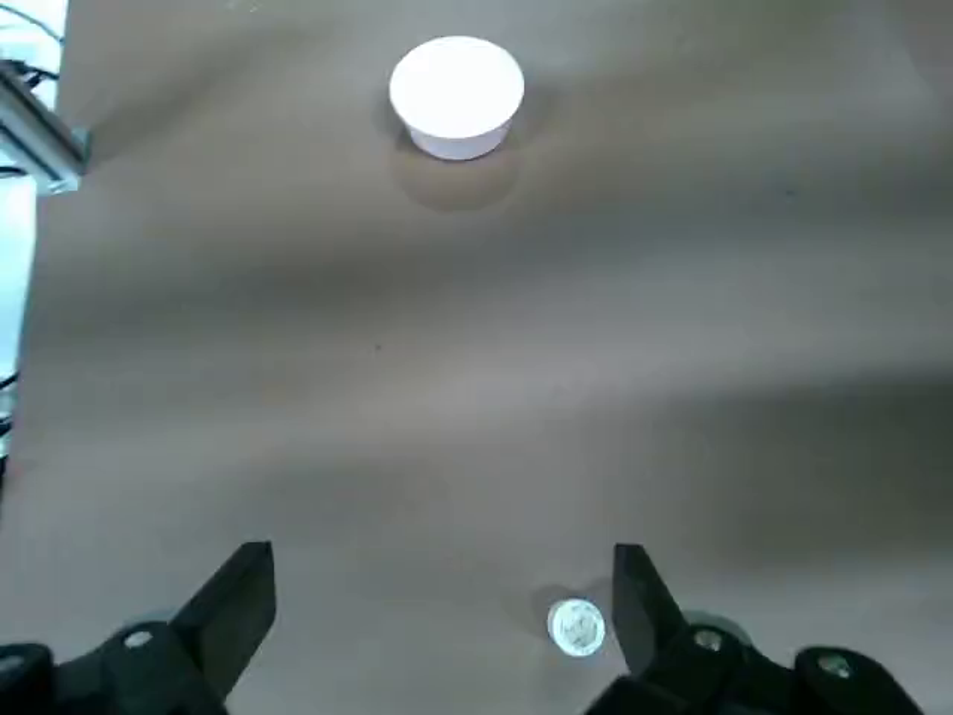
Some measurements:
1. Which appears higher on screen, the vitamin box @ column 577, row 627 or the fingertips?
the fingertips
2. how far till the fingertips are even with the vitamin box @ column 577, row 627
about 7.8 in
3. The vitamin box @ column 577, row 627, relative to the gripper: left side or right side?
right
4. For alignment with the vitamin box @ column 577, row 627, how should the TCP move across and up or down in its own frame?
right 2.7 in, down 5.6 in
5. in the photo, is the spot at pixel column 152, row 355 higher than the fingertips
yes
